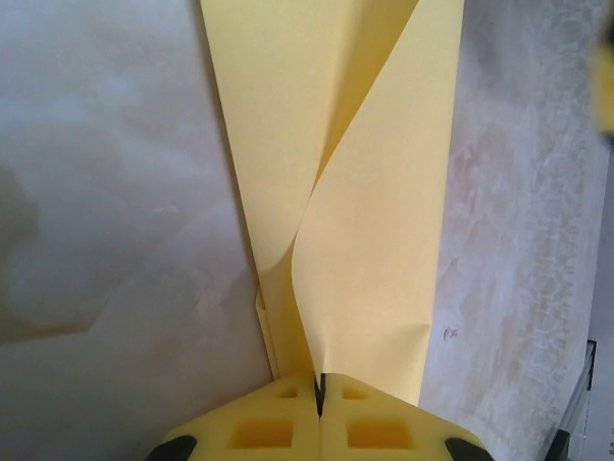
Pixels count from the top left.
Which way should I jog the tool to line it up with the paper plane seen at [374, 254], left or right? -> Right.
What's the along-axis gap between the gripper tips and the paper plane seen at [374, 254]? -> 2.2 centimeters.
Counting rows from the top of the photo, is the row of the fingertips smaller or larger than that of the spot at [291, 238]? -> Larger.
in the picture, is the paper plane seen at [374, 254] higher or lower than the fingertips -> Higher.
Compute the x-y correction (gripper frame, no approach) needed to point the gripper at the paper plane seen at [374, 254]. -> 1.4 centimeters to the right, then 2.6 centimeters up.
